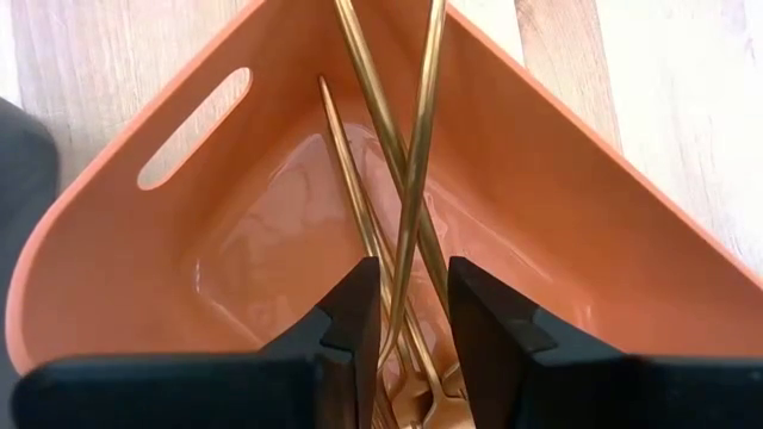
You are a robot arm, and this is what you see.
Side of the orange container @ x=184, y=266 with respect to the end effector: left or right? I'm going with left.
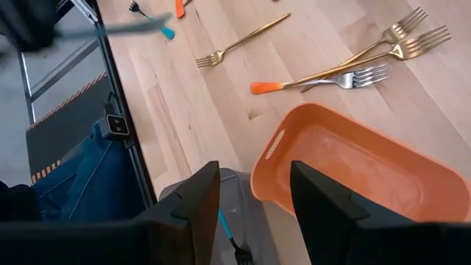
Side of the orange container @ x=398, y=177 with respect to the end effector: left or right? I'm going with right.
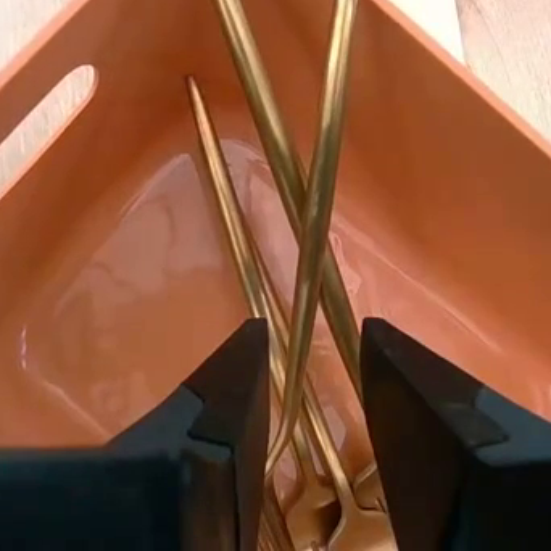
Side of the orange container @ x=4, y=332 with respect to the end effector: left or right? I'm going with left.
